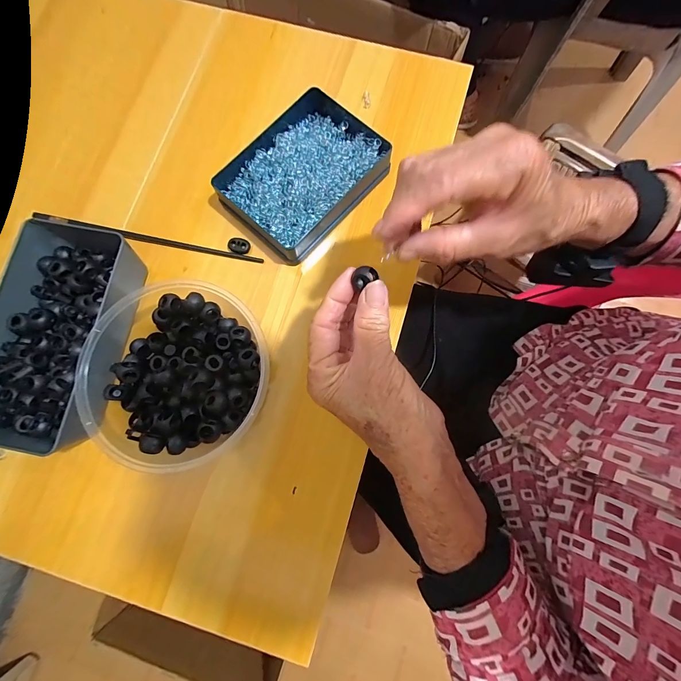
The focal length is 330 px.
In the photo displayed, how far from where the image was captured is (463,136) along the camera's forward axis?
926mm

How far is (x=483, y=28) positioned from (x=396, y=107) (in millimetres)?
662

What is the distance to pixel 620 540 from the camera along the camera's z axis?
20.1cm

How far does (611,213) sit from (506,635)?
0.28 metres

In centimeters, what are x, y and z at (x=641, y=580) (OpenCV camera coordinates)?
(17.0, 13.6, 18.5)

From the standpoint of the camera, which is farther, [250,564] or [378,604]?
[378,604]

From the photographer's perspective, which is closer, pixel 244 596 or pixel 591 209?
pixel 591 209

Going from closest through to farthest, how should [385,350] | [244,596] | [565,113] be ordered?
1. [385,350]
2. [244,596]
3. [565,113]

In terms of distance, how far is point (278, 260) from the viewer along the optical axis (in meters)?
0.32

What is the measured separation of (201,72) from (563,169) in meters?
0.66

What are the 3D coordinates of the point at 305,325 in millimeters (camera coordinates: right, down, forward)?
(-34, -14, 315)

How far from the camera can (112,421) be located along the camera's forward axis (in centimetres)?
29.5

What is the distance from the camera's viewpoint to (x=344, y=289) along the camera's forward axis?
0.22 metres

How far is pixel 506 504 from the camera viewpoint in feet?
1.02

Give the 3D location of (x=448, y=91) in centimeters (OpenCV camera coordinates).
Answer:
(12.6, -29.2, 38.4)

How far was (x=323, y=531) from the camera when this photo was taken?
0.28 m

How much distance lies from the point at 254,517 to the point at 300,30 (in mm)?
514

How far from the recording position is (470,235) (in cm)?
19.6

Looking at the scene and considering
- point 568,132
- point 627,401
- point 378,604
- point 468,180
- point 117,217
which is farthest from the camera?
point 378,604

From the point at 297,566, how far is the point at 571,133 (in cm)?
84.4

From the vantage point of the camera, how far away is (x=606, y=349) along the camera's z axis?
0.32 meters

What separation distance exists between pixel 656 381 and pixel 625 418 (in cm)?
3.4

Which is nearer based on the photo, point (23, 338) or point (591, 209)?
point (591, 209)
